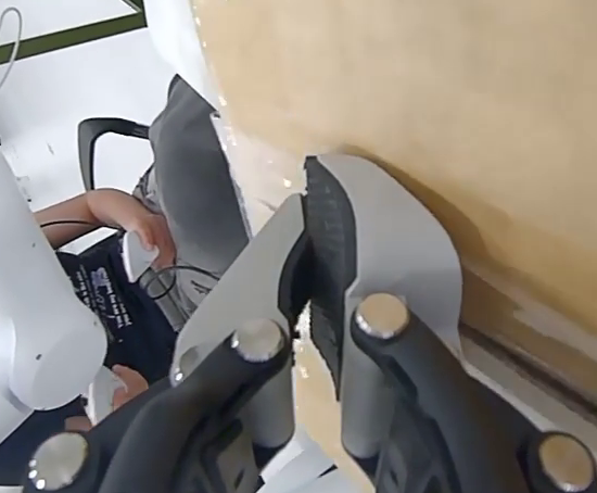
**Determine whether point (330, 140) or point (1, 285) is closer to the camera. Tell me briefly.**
Should be point (330, 140).

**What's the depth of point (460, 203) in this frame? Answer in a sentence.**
The camera is 10.2 cm from point (460, 203).

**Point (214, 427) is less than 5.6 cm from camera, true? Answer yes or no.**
No.

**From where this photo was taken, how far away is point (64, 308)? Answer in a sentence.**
It's roughly 47.9 cm from the lens.

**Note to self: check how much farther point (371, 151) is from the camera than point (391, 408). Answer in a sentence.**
My estimate is 3.1 cm.

